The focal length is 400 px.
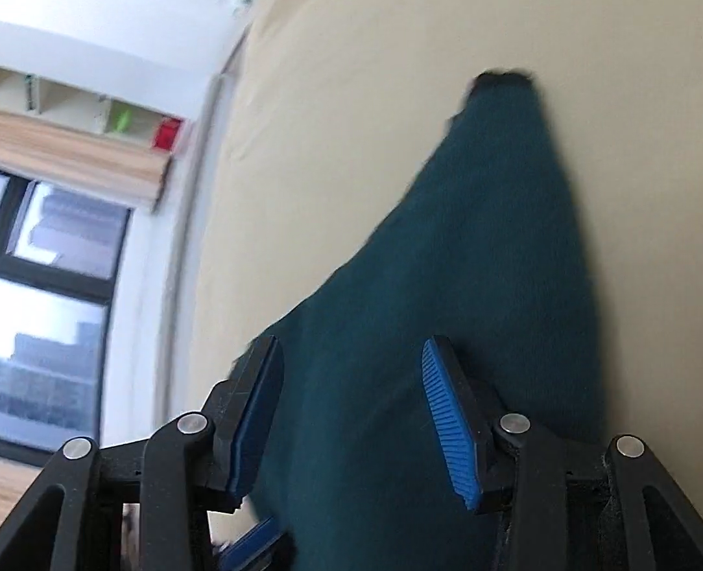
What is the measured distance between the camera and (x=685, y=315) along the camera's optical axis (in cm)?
7.3

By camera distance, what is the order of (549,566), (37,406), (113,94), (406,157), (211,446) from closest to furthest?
(549,566) → (211,446) → (406,157) → (113,94) → (37,406)

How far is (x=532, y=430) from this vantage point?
74mm

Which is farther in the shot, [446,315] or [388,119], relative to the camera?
[388,119]

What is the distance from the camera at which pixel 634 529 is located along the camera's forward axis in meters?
0.046

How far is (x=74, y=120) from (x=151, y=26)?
2.125 feet

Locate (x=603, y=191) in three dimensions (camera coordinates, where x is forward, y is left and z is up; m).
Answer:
(0.097, -0.072, 0.025)

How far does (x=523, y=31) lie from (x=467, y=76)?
3.3 cm

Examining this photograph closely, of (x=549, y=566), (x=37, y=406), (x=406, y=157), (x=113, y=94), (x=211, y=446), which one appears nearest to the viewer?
(x=549, y=566)

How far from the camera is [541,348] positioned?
4.04 inches

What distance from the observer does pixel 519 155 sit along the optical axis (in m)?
0.120

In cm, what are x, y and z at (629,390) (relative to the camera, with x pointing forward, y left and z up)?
(8.3, -7.1, -2.9)

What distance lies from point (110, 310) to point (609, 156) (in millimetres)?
2489

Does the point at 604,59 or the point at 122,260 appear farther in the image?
the point at 122,260

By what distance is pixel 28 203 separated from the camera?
1.872 meters

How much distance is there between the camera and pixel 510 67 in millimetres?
131

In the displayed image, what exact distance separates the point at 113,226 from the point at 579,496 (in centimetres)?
259.2

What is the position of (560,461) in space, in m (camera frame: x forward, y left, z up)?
(0.064, -0.039, -0.034)

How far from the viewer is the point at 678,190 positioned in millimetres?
77

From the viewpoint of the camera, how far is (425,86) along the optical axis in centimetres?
17.4

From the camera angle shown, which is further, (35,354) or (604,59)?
(35,354)

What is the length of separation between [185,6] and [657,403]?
182.5 cm

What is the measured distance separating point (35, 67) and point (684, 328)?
2.055 metres
